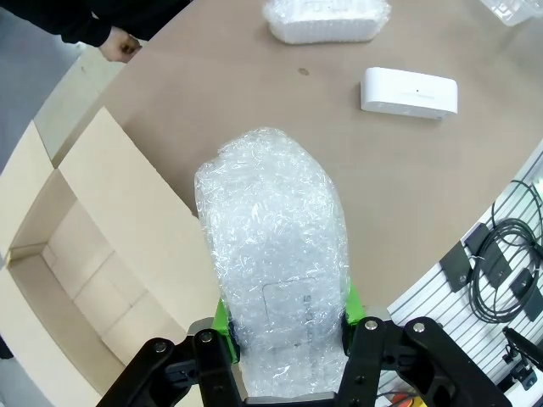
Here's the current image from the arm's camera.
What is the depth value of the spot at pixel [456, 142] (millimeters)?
Approx. 412 mm
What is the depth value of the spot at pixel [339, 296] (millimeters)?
Approx. 117 mm
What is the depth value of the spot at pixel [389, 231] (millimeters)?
Approx. 436 mm
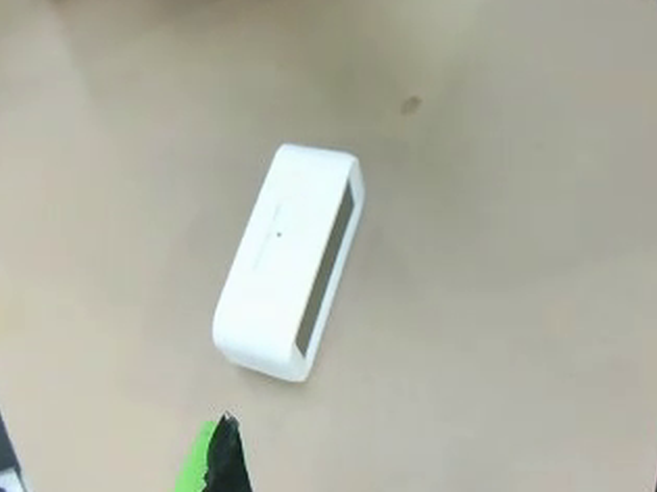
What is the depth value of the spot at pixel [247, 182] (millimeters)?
Approx. 533 mm
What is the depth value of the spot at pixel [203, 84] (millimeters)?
Approx. 571 mm
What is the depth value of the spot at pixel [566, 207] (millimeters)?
Approx. 502 mm
